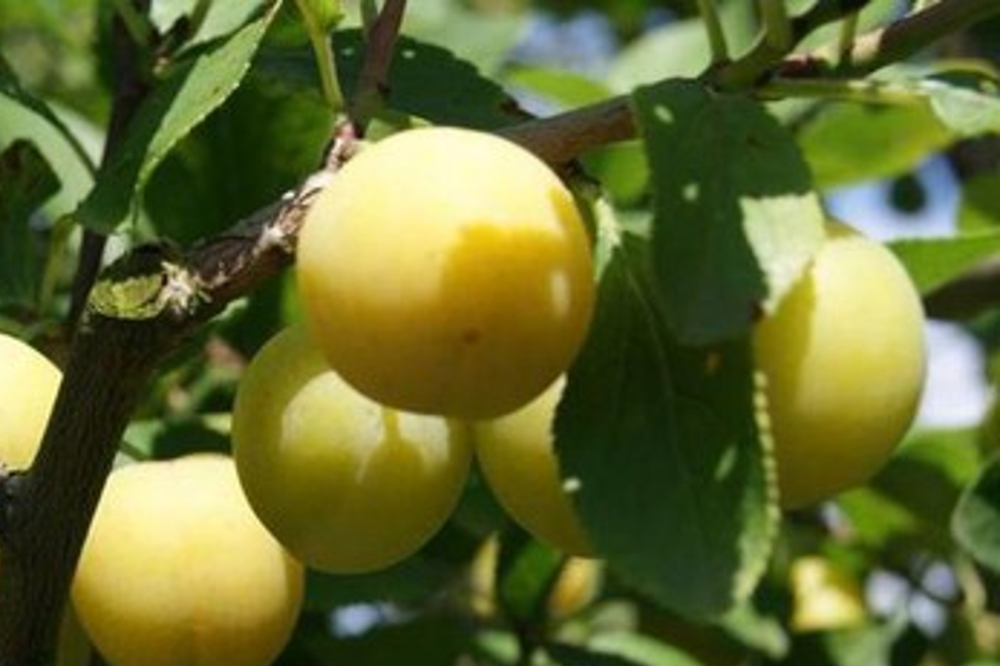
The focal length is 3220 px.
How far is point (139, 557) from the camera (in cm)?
39.4
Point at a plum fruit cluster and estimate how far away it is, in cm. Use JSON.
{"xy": [304, 448], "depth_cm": 36.3}
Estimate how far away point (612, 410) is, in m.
0.357
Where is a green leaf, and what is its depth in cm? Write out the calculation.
Location: (667, 454)
Edges: (612, 252), (716, 615)
Apparent size = √((716 - 612)² + (615 - 252)²) = 378 px
True size ≈ 4.1 cm
Distance = focal length × true size / apparent size = 3220 × 4.1 / 378 = 34.9 cm
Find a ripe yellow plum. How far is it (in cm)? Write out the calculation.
Location: (448, 272)
Edges: (312, 206), (583, 338)
Apparent size = √((583 - 312)² + (338 - 206)²) = 301 px
True size ≈ 3.1 cm
Distance = focal length × true size / apparent size = 3220 × 3.1 / 301 = 33.2 cm
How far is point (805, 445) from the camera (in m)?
0.353
